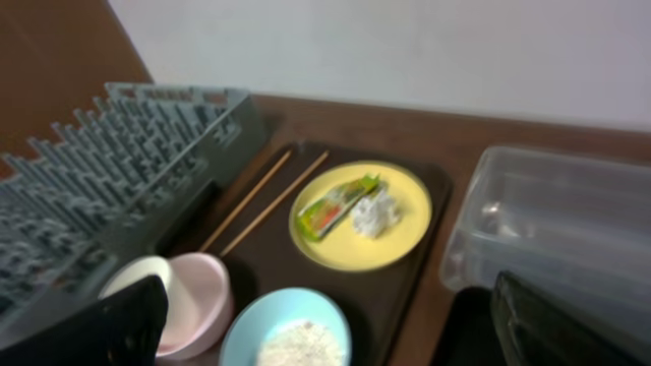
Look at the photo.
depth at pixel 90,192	24.0 in
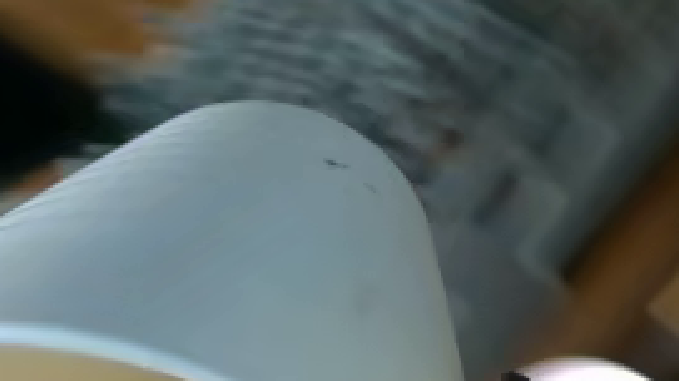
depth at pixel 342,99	23.8 in
